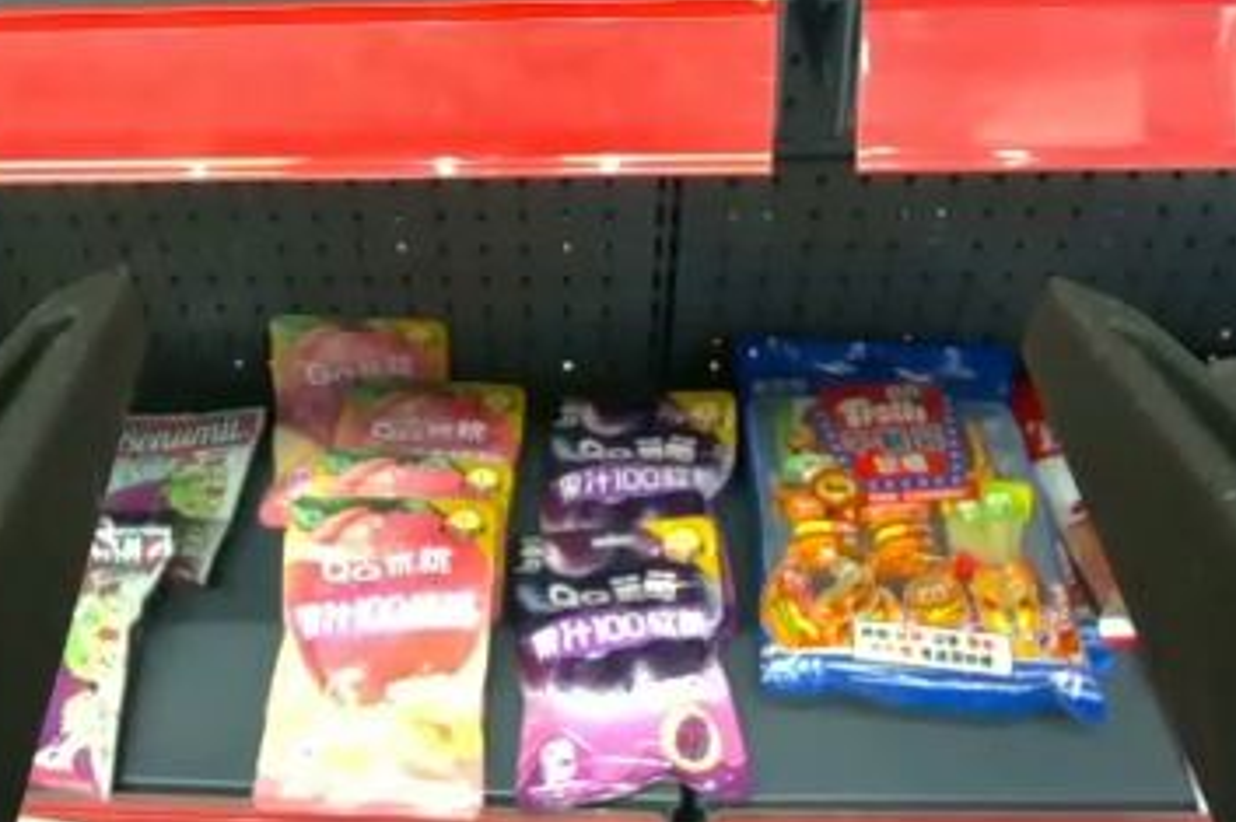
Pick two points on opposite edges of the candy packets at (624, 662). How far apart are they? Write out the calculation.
Real span: about 9.8 cm
Opposite edges: (519, 668), (715, 657)
Span in pixels = sqrt((715 - 519)^2 + (668 - 657)^2) = 196 px
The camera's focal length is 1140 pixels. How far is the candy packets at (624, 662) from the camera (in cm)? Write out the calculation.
Depth = focal length * real span / span in pixels = 1140 * 9.8 / 196 = 57.0 cm
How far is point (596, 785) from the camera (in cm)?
53.6
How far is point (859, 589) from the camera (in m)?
0.58
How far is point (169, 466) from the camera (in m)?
0.70
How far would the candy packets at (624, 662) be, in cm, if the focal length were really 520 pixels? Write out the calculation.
Depth = focal length * real span / span in pixels = 520 * 9.8 / 196 = 26.0 cm
